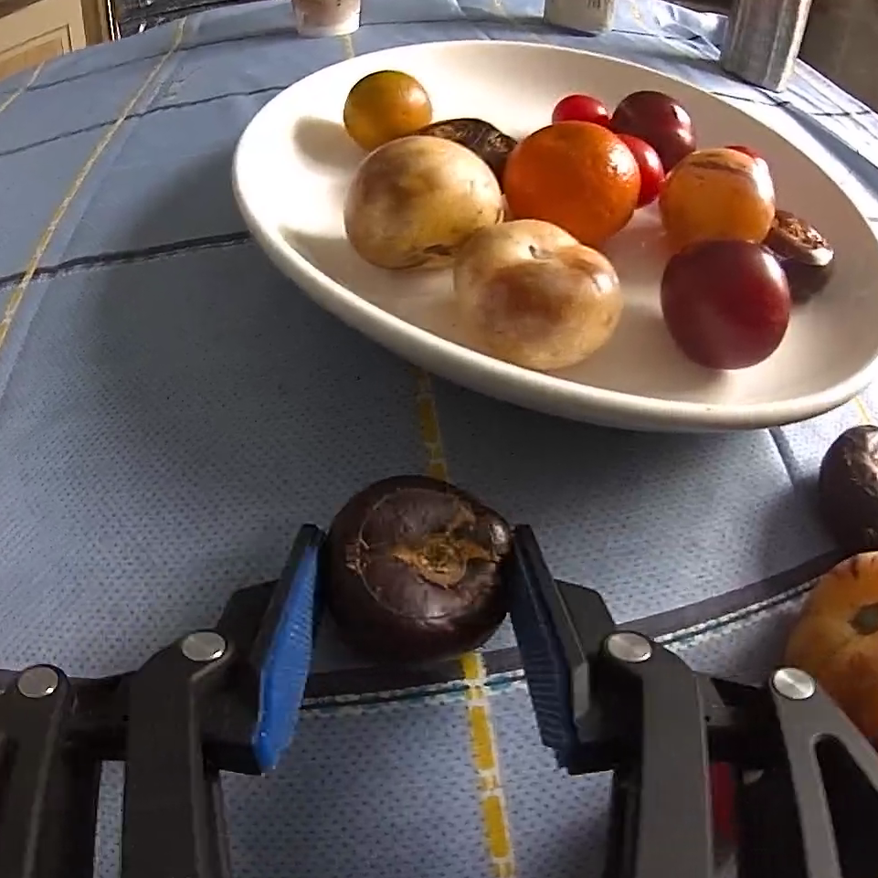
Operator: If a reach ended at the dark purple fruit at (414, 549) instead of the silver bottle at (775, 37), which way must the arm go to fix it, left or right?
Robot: right
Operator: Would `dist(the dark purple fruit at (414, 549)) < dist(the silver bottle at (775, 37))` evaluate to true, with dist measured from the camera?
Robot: yes
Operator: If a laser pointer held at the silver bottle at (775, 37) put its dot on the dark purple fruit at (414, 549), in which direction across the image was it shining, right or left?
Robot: left
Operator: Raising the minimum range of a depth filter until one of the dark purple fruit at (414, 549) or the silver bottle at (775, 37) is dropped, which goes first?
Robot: the dark purple fruit
